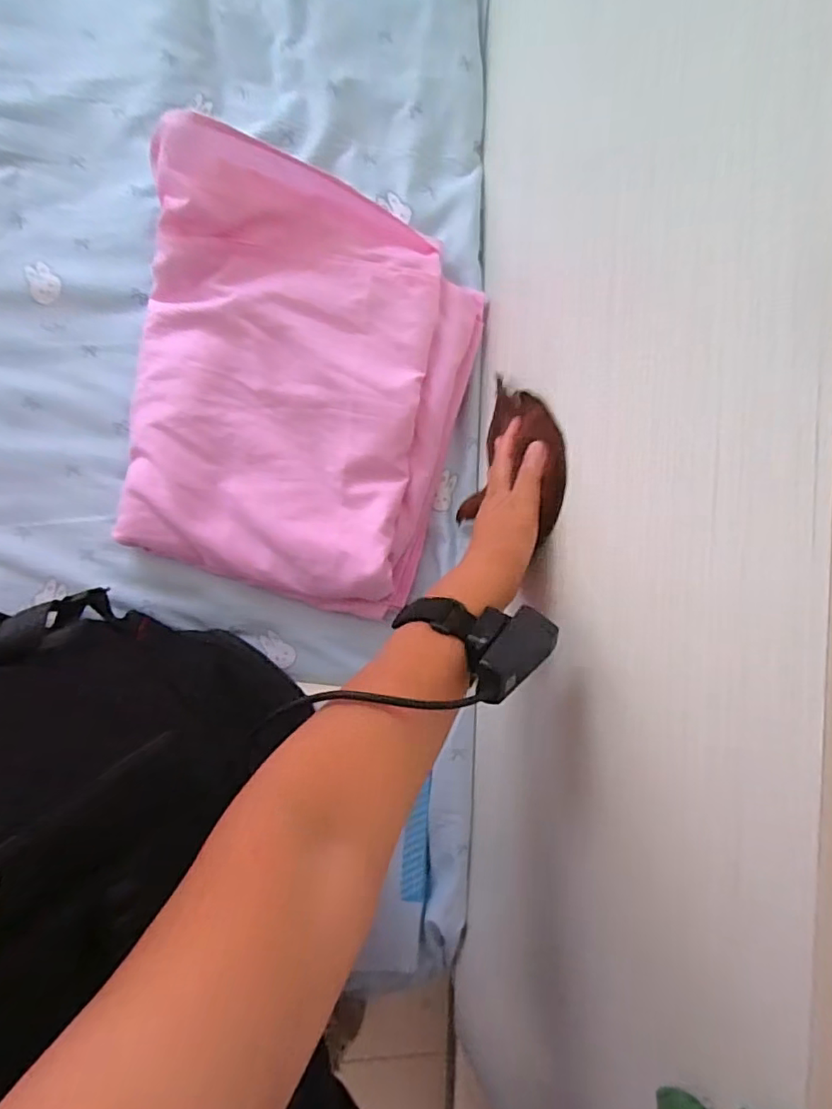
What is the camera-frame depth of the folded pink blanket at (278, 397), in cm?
54.2
